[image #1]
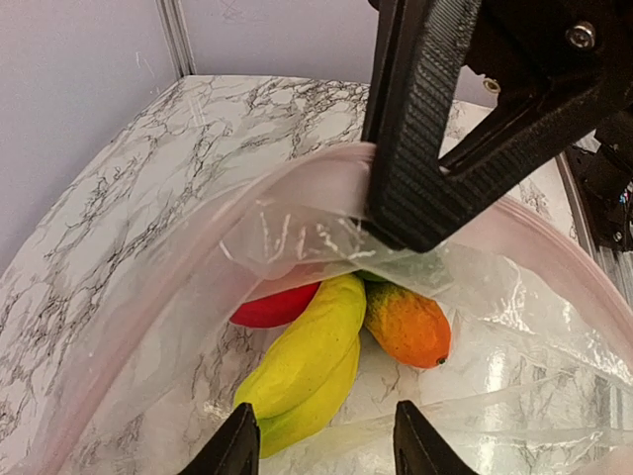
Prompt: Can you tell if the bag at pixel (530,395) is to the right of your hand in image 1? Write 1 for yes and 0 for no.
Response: 1

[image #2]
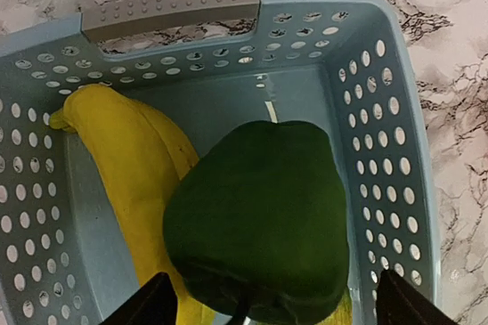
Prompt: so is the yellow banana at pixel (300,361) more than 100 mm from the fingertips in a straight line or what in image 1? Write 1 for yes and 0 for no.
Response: 0

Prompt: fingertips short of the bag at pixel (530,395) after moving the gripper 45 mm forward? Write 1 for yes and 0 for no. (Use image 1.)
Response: 1

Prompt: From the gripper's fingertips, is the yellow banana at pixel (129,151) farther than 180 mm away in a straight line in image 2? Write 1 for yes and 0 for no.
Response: 0

